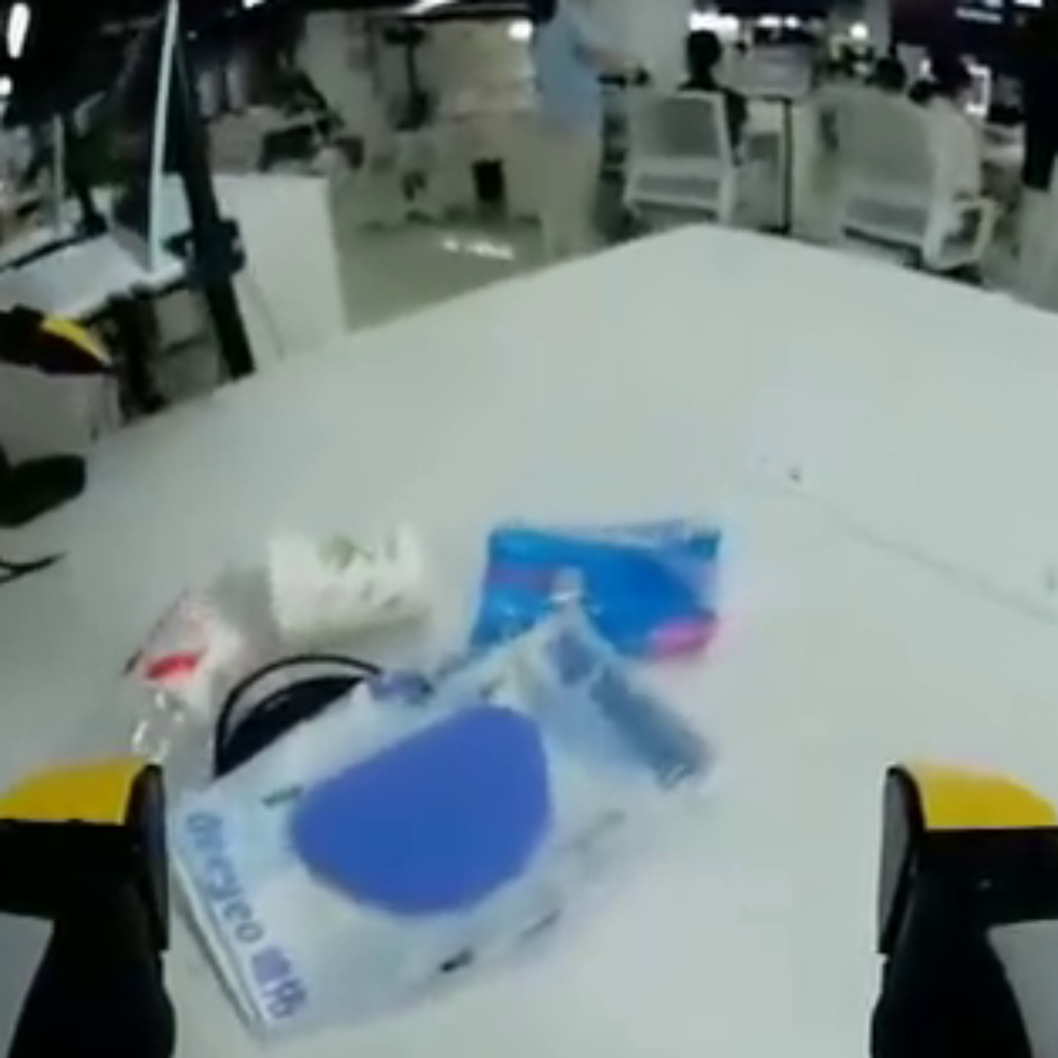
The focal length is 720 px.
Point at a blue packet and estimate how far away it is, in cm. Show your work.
Position in the image: (638, 577)
Edge pixels: (483, 587), (716, 587)
Apparent size = 716 - 483 = 233 px
True size ~ 12.6 cm
Depth = focal length * true size / apparent size = 720 * 12.6 / 233 = 38.9 cm
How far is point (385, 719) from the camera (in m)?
0.29
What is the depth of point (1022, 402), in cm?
53.6
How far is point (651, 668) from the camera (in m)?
0.34
